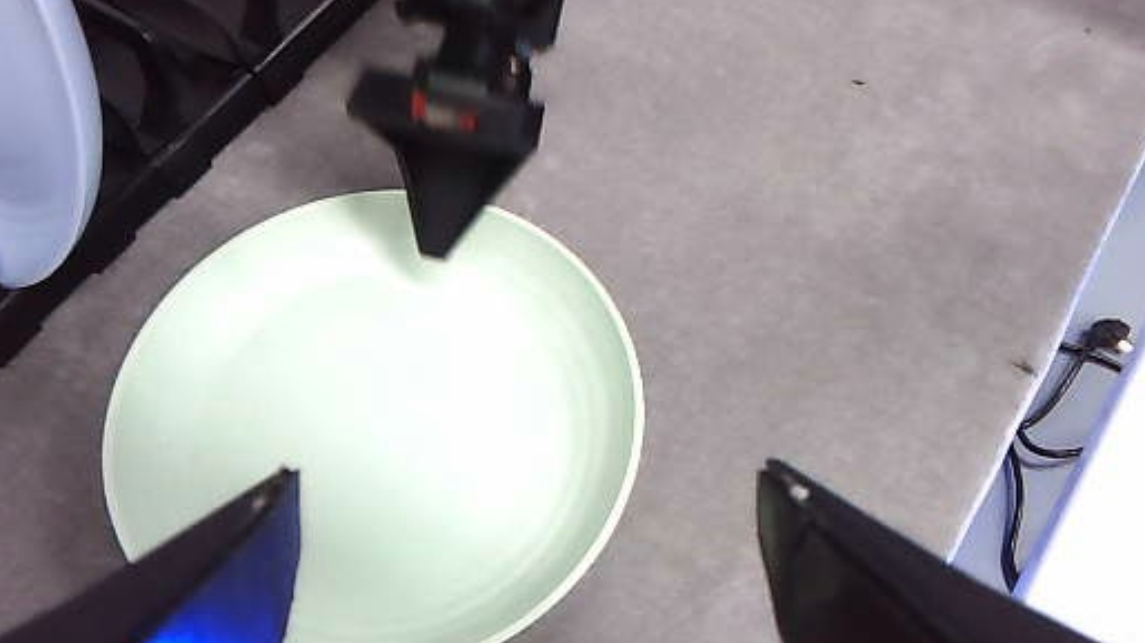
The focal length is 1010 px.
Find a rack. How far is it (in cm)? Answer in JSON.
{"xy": [210, 21], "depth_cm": 48.9}
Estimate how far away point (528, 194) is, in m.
0.462
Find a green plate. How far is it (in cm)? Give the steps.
Position in the image: (452, 403)
Endpoints: (185, 276), (575, 580)
Size in the image = sqrt((575 - 185)^2 + (580 - 276)^2) = 494 px
Real size ≈ 19.8 cm
Depth = focal length * real size / size in the image = 1010 * 19.8 / 494 = 40.5 cm
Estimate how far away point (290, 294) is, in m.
0.426
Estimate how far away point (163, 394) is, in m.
0.397
